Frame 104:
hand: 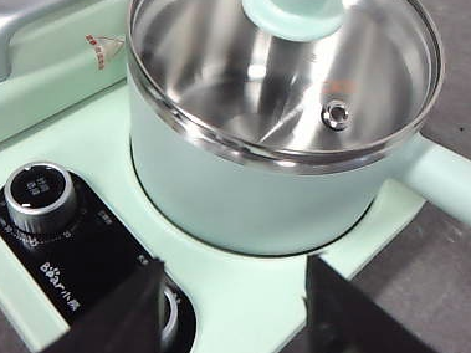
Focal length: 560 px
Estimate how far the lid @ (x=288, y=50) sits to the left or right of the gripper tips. Right by 26 millimeters.
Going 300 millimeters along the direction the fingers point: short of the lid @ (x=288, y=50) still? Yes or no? No.
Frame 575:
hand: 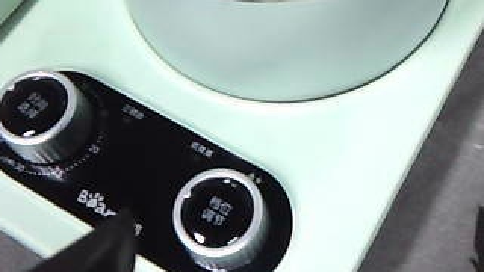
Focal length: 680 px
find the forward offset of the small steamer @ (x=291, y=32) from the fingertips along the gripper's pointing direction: 116 millimeters.
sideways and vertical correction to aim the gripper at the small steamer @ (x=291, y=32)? Left by 4 millimeters, up by 0 millimeters.
